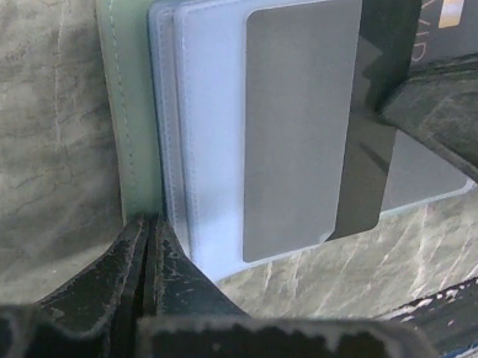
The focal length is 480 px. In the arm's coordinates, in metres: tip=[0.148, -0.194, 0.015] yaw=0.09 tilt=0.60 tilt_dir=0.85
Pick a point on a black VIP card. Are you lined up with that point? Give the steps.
Black VIP card: at (389, 15)
Where the gripper would land if it went straight down: (162, 215)
Gap right in the image ≈ 0.066 m
Gap up in the image ≈ 0.060 m
Image right, in the arm's axes = (cos(yaw), sin(yaw)) = (cos(0.09), sin(0.09)) = (0.996, 0.090)
Image up, in the arm's axes = (-sin(yaw), cos(yaw)) = (-0.090, 0.996)
Move = gap right × image right + gap up × image up = 0.066 × (0.996, 0.090) + 0.060 × (-0.090, 0.996) = (0.060, 0.066) m
Goal = tip + move = (0.148, -0.194) + (0.060, 0.066) = (0.208, -0.128) m
Length of the move = √(0.060² + 0.066²) = 0.089 m
Lined up (within 0.02 m)? 0.089 ≥ 0.02, so no
